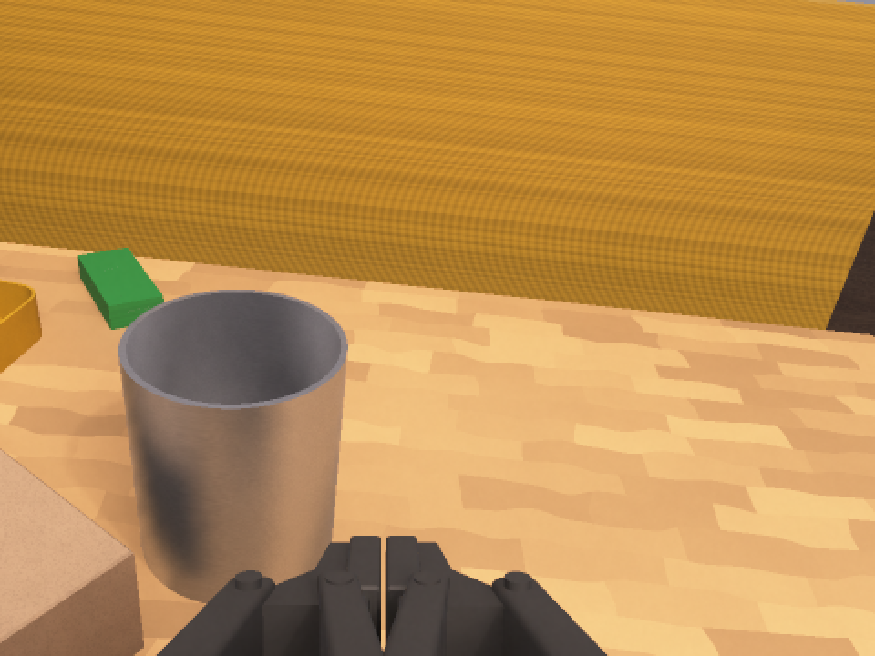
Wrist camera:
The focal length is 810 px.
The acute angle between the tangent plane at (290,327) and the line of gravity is 1 degree.
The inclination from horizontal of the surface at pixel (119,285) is 0 degrees.
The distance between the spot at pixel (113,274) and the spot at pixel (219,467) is 0.246 m.
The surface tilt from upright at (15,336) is 0 degrees.
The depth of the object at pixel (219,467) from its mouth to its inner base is 0.082 m.
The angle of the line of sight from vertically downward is 60 degrees.
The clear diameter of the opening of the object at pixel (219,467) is 0.072 m.
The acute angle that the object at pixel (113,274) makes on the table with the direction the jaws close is 59 degrees.
